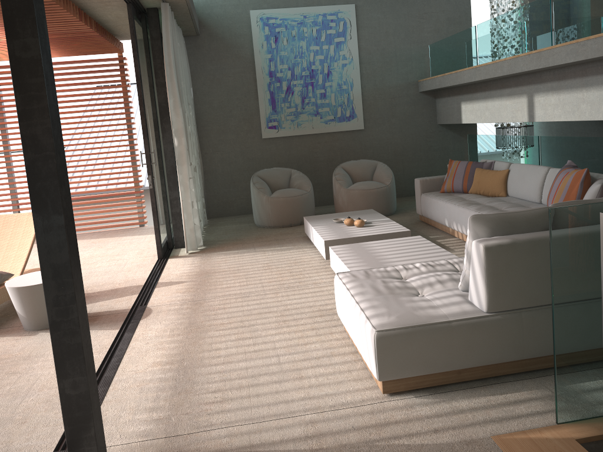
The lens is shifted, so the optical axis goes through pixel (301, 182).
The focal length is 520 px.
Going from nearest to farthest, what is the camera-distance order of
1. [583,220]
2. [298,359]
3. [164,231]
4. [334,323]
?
[583,220] < [298,359] < [334,323] < [164,231]

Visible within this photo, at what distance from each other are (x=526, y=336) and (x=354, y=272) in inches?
45.5

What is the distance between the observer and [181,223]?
6.52 metres

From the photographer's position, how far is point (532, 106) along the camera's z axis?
20.1 feet

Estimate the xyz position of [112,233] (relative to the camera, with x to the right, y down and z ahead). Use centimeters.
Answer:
(-293, 80, 808)

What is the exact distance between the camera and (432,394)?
2.65 metres

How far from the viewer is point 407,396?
265 cm

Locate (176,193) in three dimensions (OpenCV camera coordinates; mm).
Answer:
(-1550, 137, 6476)

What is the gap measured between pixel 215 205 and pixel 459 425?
6.60 metres

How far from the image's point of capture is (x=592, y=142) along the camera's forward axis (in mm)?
5924

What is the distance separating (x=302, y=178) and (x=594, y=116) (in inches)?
156

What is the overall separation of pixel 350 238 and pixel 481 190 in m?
1.90

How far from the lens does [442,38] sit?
347 inches

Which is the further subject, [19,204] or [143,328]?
[19,204]

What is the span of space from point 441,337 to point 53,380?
7.79 feet

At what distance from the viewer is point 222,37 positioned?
27.3 ft

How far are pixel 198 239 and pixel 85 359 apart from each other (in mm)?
4236

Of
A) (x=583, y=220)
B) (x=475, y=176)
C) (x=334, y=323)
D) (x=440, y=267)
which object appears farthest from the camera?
(x=475, y=176)

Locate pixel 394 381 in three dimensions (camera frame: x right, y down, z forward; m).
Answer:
(0.48, 1.02, 2.67)

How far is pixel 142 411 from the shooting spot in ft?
9.01

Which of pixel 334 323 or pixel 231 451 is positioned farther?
pixel 334 323

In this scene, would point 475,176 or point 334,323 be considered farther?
point 475,176

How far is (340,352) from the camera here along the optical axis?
3.22 metres
